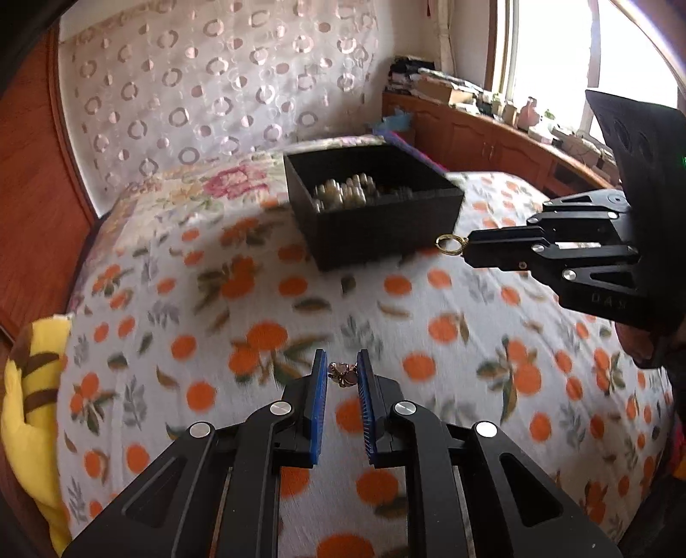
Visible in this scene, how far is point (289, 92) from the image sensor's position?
58.92 inches

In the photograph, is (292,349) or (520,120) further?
(520,120)

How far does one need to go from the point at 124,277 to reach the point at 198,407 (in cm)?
17.7

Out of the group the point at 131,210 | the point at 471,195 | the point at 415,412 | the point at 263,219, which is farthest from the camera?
the point at 131,210

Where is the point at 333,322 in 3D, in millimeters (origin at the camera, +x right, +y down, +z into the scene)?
(-6, 20, 175)

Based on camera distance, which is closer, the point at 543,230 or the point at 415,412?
the point at 415,412

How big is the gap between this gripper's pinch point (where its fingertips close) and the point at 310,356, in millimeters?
35

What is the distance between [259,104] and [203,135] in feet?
1.496

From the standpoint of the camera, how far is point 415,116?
1562mm

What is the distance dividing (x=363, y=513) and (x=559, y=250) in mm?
168

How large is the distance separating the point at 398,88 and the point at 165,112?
1.769 metres

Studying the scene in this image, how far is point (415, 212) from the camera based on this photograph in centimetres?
18.7

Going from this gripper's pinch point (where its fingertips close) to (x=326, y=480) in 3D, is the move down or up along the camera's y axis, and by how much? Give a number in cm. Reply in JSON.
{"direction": "down", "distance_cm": 6.1}

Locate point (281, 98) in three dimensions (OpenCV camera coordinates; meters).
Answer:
(-0.443, -1.416, 1.514)

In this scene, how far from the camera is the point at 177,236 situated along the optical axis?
0.242 m

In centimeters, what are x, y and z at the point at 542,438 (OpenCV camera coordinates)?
(12.9, 9.4, 11.3)

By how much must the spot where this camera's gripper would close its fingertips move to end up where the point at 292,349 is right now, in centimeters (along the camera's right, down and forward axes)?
(-3.1, 0.1, 3.1)

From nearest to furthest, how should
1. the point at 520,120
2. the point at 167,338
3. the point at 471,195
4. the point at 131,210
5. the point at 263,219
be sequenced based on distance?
1. the point at 167,338
2. the point at 263,219
3. the point at 471,195
4. the point at 131,210
5. the point at 520,120

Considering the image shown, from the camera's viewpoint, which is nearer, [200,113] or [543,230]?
[543,230]

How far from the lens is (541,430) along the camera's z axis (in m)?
0.117

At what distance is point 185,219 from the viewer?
2.447 feet

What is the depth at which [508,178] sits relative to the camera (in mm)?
364

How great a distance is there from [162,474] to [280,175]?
3.414 ft

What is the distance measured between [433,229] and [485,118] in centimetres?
152.0

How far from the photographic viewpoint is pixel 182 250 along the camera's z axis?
0.227m

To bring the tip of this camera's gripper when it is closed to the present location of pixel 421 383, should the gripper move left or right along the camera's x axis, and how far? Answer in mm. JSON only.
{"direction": "right", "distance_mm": 48}

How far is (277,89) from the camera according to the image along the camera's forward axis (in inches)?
57.07
